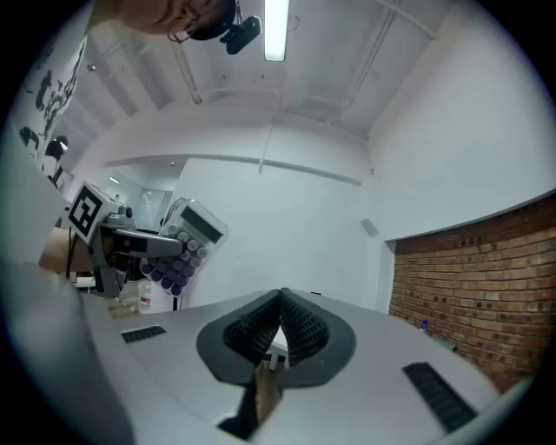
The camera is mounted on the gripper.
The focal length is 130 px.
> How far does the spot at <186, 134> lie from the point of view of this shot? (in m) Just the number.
1.63
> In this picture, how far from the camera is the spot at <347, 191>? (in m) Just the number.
1.61
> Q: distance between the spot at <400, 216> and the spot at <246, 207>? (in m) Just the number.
1.71
